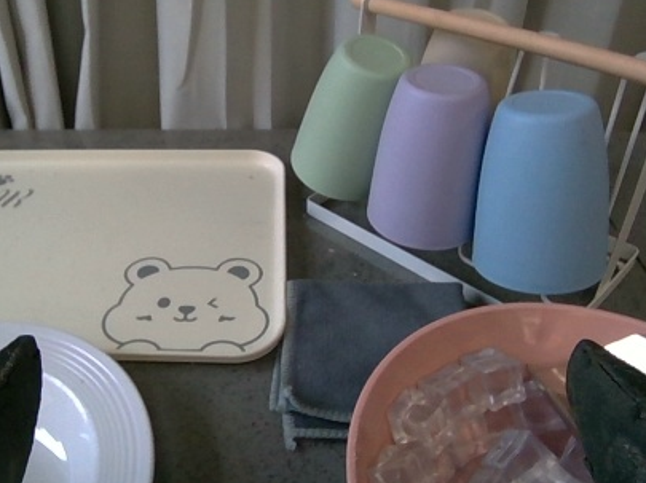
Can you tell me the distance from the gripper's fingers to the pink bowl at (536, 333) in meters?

0.244 m

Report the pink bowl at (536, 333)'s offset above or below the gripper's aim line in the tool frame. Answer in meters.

0.132 m down

